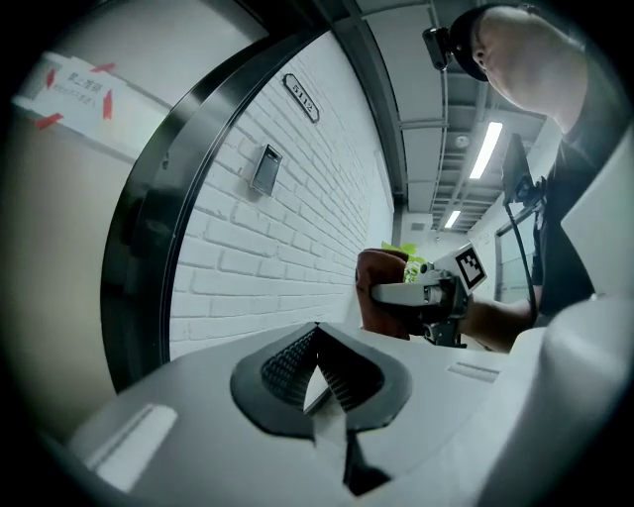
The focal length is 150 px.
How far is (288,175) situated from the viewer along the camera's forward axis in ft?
1.690

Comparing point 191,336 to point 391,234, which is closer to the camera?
point 191,336

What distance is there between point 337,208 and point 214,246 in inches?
27.42

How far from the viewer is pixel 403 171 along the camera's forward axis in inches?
101.60

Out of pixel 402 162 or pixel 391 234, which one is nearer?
pixel 402 162

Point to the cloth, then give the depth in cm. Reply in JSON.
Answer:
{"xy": [372, 269], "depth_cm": 19.7}

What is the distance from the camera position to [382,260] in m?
0.194

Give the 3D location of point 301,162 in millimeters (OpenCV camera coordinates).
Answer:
(-66, -369, 563)

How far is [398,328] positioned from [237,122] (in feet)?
1.958

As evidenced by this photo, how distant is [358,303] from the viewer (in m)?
1.471

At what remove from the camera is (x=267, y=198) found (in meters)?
0.453

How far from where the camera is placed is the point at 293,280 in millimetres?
601

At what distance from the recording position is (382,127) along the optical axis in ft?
5.965

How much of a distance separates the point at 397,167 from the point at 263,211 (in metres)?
3.264

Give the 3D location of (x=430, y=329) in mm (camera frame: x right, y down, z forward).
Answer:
(169, 116, 178)

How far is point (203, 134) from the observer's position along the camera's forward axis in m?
0.224

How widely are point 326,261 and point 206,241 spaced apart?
59.9 cm

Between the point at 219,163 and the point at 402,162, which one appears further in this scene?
the point at 402,162
